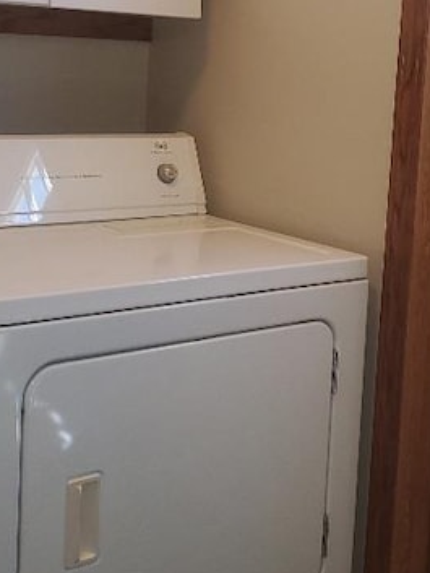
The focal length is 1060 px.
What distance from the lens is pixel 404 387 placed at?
6.65ft

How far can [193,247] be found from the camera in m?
2.04

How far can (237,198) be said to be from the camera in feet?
7.84

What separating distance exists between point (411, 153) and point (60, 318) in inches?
28.3

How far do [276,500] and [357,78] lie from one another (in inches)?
32.0

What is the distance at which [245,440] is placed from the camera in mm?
1910

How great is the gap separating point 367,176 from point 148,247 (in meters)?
0.44

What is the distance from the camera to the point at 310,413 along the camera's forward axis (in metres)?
2.00

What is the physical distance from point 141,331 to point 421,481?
2.33ft

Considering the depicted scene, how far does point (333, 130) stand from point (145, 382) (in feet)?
2.24

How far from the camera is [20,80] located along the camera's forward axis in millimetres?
2479

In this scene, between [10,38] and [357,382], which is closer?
[357,382]

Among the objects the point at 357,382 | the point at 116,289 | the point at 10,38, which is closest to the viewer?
the point at 116,289

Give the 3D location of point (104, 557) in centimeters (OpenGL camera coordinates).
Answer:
(-17, -42, -177)

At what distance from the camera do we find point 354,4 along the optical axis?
6.65 ft

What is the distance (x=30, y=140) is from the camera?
2224 mm

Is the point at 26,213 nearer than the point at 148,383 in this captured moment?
No

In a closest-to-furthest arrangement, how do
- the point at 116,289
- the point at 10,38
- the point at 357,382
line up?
the point at 116,289, the point at 357,382, the point at 10,38

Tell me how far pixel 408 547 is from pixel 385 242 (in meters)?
0.60

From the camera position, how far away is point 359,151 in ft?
6.75

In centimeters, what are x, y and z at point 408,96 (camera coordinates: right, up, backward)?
(36, 35, -191)

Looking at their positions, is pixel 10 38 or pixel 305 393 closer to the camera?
pixel 305 393

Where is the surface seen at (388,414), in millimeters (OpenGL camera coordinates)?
(334, -244, -2056)
